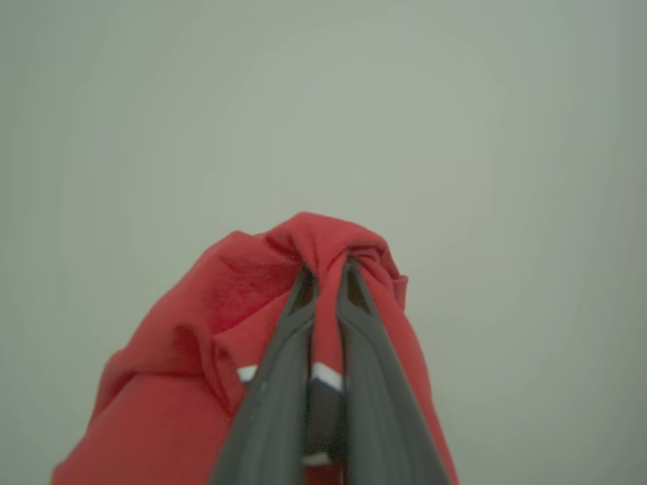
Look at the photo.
Along the camera's viewing axis, the spot at pixel x=349, y=175 is 44.2 cm out.
The spot at pixel x=244, y=85 appears at a camera distance of 43.0 cm.
Seen from the camera, the spot at pixel x=373, y=141 lies at a depth of 44.4 cm.
